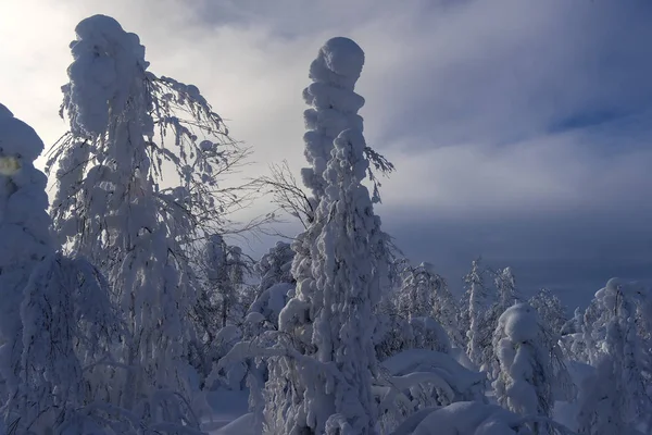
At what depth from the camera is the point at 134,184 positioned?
7.75 metres

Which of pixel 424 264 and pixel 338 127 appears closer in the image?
pixel 338 127

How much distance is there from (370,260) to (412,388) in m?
3.60

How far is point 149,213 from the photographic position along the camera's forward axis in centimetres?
766

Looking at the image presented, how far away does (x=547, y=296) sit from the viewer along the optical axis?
200 ft

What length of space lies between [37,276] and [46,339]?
0.61m

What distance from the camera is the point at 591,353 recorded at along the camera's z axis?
21000mm

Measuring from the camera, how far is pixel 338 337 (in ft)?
30.8

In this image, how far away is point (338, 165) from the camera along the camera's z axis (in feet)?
29.6

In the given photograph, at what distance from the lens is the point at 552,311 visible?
5884 centimetres

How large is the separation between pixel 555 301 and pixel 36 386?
65.1 m

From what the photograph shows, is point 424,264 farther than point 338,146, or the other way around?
point 424,264

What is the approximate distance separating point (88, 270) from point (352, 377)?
492 cm

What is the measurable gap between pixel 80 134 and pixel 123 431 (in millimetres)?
3511

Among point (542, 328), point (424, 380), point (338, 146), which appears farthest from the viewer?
point (542, 328)

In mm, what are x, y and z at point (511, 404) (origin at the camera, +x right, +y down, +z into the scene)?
(3958, 3981, 12312)

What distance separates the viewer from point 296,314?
32.1ft

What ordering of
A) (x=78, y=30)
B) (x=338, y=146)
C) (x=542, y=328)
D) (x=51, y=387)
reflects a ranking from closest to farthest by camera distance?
(x=51, y=387) < (x=78, y=30) < (x=338, y=146) < (x=542, y=328)

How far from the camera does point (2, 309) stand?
19.1 feet

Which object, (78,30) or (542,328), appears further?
(542,328)

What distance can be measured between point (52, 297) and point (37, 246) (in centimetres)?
87

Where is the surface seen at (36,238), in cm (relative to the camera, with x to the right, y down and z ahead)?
(-310, 23, 616)

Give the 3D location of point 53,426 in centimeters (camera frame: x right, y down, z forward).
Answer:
(-267, 205, 565)
